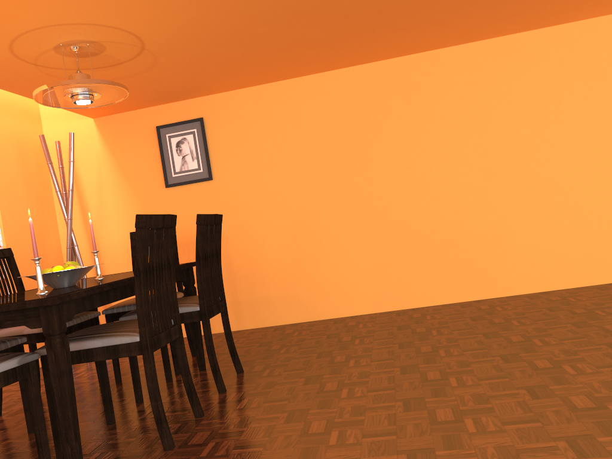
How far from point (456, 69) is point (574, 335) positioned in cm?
196

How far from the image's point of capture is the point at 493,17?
3.12 m

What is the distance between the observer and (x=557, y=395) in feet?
5.66

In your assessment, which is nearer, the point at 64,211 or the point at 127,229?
the point at 64,211

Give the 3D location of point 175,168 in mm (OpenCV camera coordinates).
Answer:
(-953, -447, 3867)

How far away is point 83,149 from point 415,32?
8.32 feet

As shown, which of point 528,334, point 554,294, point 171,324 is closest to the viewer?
point 171,324

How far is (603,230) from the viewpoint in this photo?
345cm

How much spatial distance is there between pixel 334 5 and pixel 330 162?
4.21ft

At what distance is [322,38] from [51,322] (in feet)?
7.00

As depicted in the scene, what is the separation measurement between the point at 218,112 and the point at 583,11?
8.05ft

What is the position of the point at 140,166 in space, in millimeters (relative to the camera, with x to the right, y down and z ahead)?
(-1229, -467, 3927)

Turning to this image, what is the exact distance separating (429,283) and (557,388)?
1.84 meters

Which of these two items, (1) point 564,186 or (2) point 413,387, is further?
(1) point 564,186

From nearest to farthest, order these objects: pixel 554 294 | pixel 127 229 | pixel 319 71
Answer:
pixel 554 294 → pixel 319 71 → pixel 127 229

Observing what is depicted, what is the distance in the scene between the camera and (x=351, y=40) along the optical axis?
3136 mm

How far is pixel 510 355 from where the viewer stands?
2234 mm

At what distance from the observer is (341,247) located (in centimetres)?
371

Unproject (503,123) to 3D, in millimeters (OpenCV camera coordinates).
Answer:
(1313, -705, 3522)

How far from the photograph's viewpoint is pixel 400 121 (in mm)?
3625

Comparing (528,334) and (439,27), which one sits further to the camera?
(439,27)

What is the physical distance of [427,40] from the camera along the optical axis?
11.0ft

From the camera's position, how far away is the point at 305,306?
12.4ft
